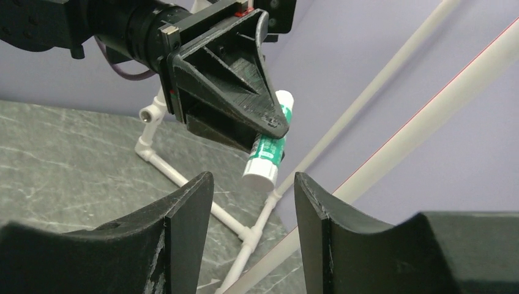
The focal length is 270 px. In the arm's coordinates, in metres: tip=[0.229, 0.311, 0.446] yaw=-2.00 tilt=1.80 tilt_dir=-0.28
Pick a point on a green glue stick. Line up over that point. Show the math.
Green glue stick: at (262, 168)
Where the gripper would land: (254, 179)
Offset right in the picture ~ 0.001 m
Offset up in the picture ~ 0.002 m
Picture right, in the arm's axes = (cos(yaw), sin(yaw)) = (cos(-2.00), sin(-2.00)) = (-0.416, -0.909)
Picture up, in the arm's axes = (-sin(yaw), cos(yaw)) = (0.909, -0.416)
Move = offset right * picture right + offset up * picture up = 0.001 * (-0.416, -0.909) + 0.002 * (0.909, -0.416) = (0.001, -0.002) m
Target = tip + move = (0.229, 0.311) + (0.001, -0.002) = (0.230, 0.309) m
Length of the move = sqrt(0.001**2 + (-0.002)**2) = 0.002 m
Already lined up (within 0.02 m)? 0.002 < 0.02, so yes
